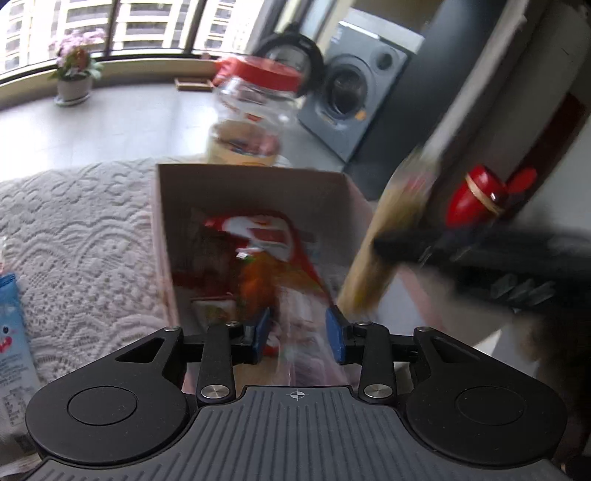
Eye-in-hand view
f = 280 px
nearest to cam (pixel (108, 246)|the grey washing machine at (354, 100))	Pixel (108, 246).
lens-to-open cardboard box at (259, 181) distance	24.5 cm.
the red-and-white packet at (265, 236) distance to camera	22.3 cm.
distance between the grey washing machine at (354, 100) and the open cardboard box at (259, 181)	154.7 cm.
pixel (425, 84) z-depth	111.2 cm.
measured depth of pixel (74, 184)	21.9 cm.
